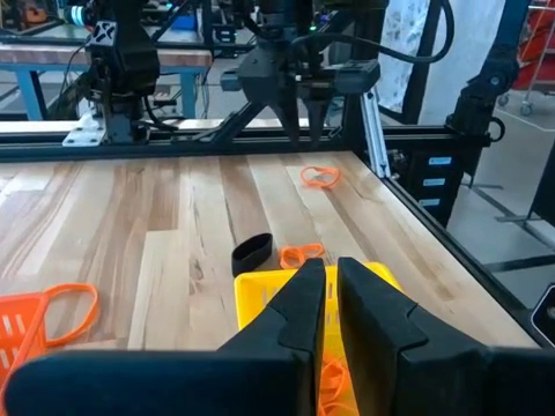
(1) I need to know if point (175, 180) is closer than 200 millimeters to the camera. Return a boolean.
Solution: false
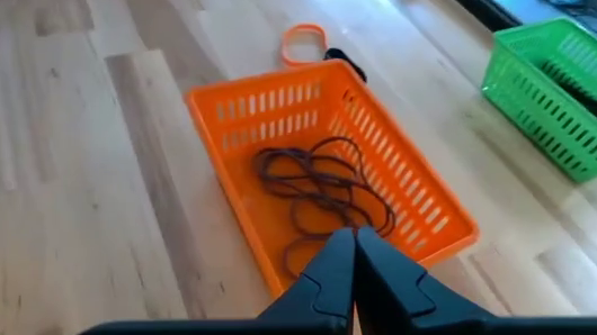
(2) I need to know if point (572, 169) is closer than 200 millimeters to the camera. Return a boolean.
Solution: false
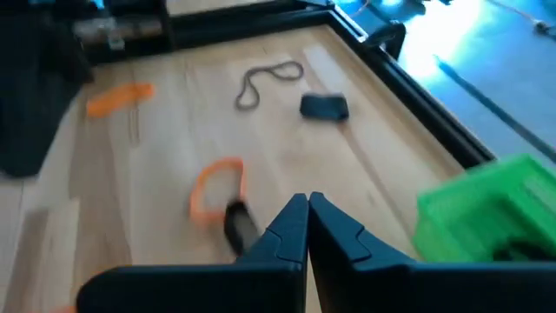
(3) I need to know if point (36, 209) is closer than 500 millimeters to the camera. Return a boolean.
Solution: true
